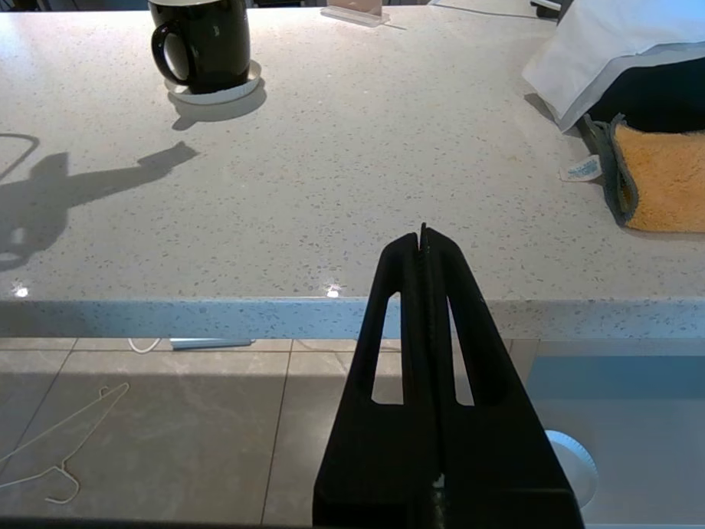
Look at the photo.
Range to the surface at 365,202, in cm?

Approx. 35.3 cm

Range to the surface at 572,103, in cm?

Approx. 40.0 cm

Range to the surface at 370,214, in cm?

Approx. 34.2 cm

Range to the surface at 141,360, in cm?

Approx. 127.8 cm

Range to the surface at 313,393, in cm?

Approx. 118.2 cm

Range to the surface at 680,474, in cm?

Approx. 56.5 cm

